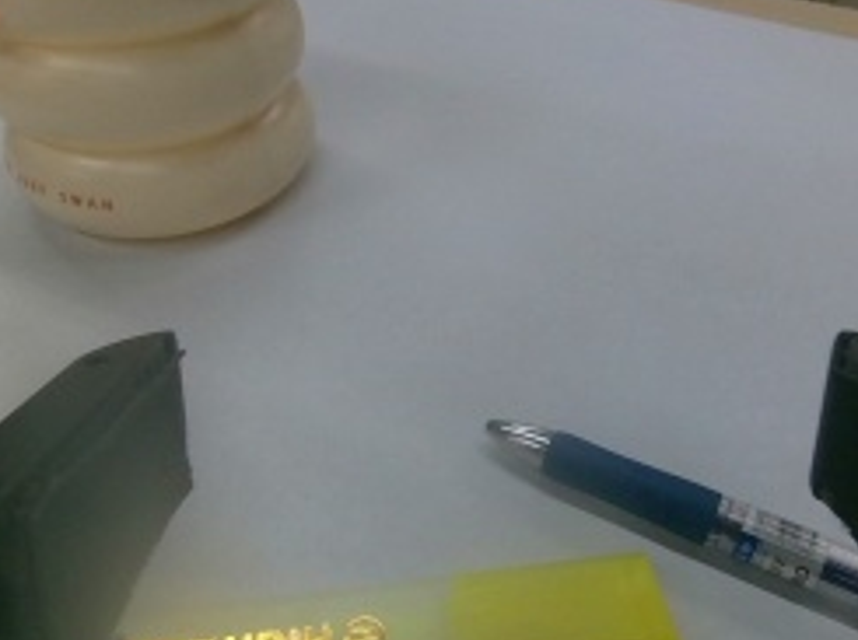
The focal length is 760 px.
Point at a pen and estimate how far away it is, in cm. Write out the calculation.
Pixel: (726, 526)
Opposite edges: (719, 554), (744, 503)
Size in the image = √((744 - 719)² + (554 - 503)²) = 57 px
Physical size ≈ 1.2 cm
Depth = focal length × physical size / size in the image = 760 × 1.2 / 57 = 16.0 cm
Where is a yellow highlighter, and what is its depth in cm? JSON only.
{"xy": [537, 634], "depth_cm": 13.7}
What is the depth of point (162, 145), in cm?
22.1
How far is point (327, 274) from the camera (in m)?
0.234
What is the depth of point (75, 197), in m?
0.225
